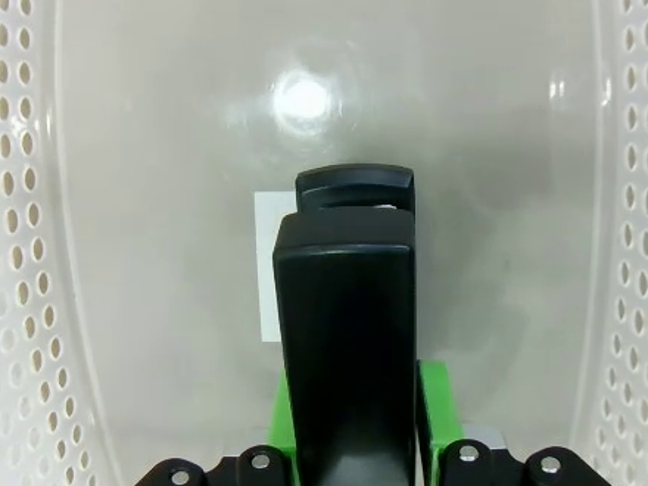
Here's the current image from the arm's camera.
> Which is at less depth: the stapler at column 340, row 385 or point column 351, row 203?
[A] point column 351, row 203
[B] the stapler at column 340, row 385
B
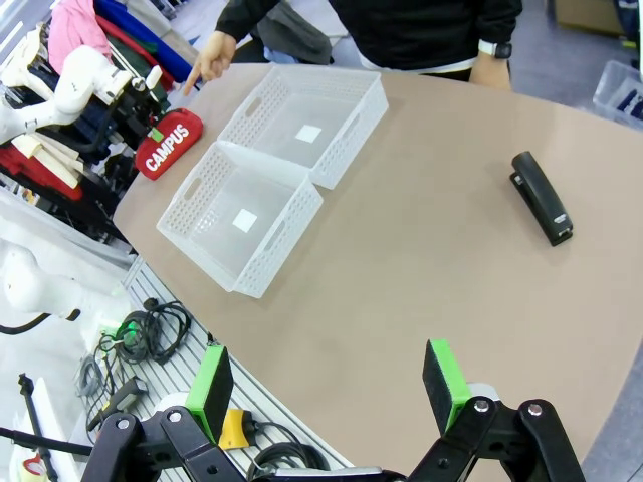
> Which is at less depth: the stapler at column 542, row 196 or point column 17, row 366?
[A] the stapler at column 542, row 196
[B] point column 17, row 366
A
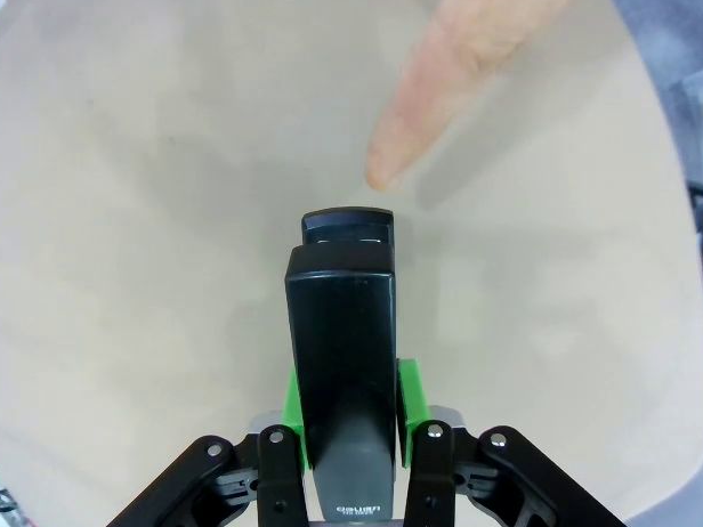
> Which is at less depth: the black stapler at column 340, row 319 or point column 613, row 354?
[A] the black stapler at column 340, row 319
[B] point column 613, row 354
A
